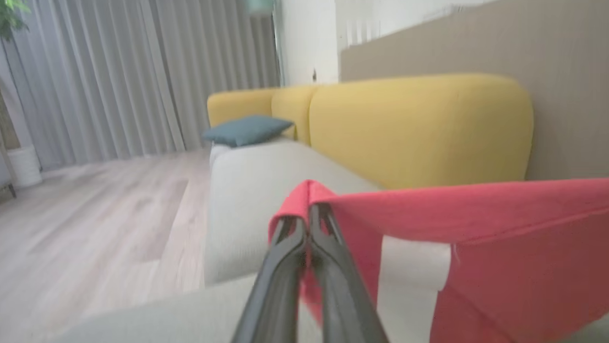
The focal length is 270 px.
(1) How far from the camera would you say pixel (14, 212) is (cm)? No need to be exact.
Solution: Its depth is about 188cm.
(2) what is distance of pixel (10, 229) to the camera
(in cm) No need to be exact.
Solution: Around 160cm.
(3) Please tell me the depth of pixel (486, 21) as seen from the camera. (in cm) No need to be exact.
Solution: 82cm.
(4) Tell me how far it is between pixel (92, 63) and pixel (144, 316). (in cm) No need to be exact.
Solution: Roughly 370cm.
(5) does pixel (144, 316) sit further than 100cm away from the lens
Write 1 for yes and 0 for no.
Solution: 0
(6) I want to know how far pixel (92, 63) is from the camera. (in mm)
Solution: Close to 3024mm.
